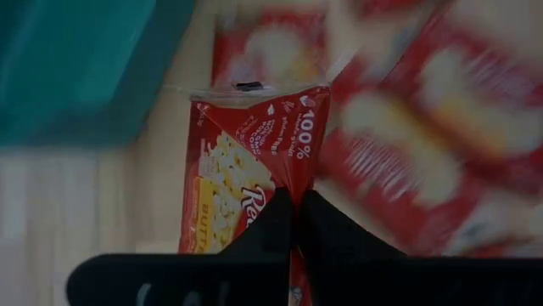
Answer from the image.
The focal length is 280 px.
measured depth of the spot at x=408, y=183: 22.5 centimeters.
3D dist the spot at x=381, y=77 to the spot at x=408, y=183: 9.5 centimeters.
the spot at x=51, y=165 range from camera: 24.9 centimeters.
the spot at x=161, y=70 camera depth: 24.5 centimeters.
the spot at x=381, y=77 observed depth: 24.4 centimeters.
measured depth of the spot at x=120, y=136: 22.8 centimeters.
